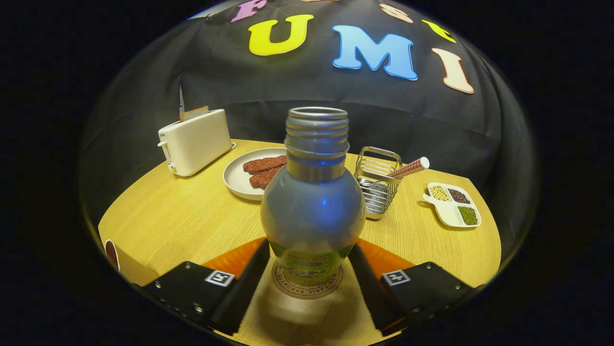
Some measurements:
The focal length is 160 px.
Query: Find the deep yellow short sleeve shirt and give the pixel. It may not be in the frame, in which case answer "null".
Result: null
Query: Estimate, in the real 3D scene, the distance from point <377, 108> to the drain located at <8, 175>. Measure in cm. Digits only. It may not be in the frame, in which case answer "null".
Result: null
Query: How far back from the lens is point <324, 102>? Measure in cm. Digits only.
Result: 48.7
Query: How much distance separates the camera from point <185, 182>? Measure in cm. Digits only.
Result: 33.2
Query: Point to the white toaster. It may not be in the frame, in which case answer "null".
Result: <194, 142>
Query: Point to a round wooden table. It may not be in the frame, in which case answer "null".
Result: <191, 216>
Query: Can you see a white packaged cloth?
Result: No.
